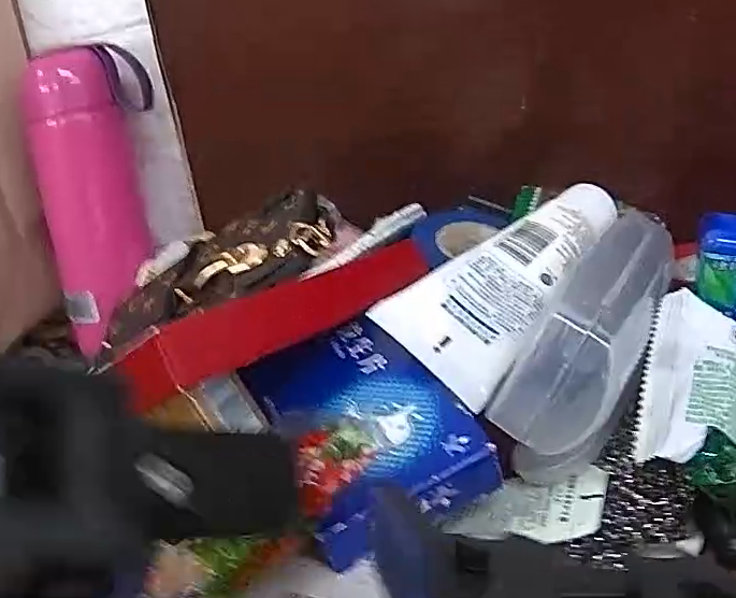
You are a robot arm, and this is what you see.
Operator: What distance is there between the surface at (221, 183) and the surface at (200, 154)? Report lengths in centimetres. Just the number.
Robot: 2.3
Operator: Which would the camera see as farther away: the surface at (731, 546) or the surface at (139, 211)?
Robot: surface at (139, 211)
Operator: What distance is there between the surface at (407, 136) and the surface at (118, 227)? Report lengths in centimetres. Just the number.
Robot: 18.7
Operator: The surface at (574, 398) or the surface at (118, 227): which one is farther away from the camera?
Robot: surface at (118, 227)
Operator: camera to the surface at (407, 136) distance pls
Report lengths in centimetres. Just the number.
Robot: 43.2
